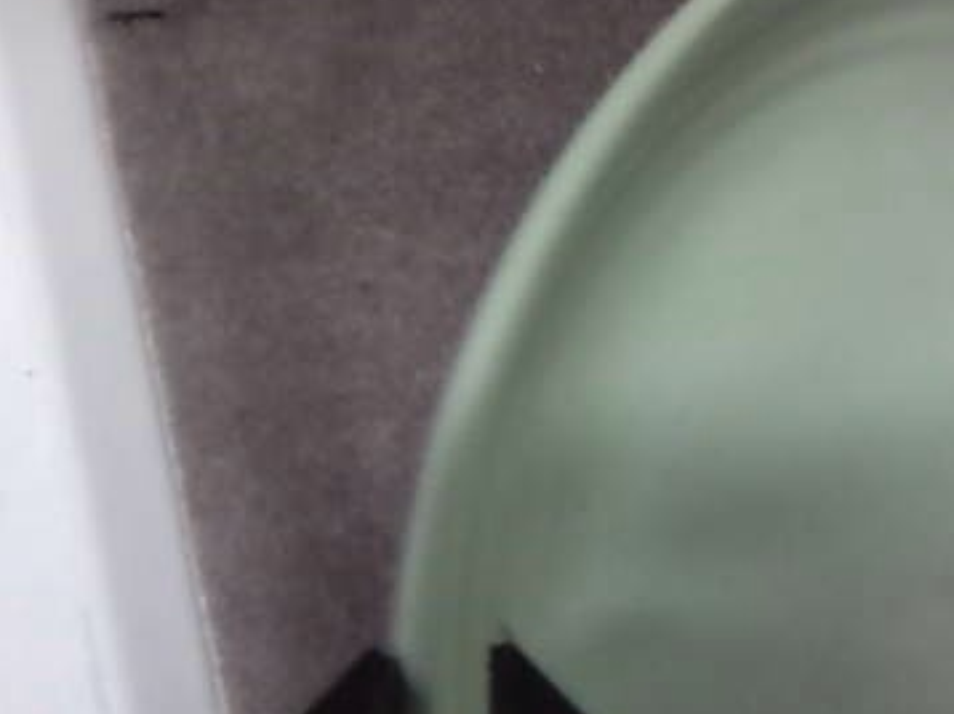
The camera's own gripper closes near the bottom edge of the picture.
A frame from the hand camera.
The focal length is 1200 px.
> Which way should you move, and how far in each direction, so you point directly at the pale green plate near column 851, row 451? No need to be exact.
2 inches to the right, 0 inches up
